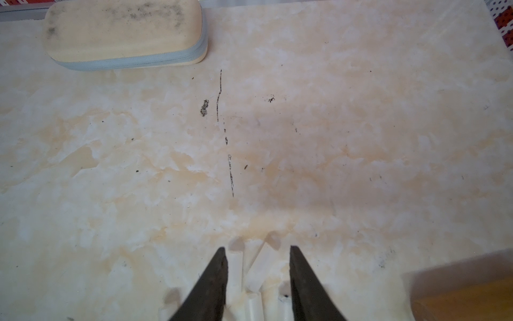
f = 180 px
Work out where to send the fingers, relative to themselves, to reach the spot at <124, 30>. Should be 0.143m left, 0.116m up and 0.162m forward.
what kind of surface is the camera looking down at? a beige, marble-look surface
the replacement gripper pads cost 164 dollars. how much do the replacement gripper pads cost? they cost 164 dollars.
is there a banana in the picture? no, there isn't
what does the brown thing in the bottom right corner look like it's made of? it looks like it's made of wood or cardboard.
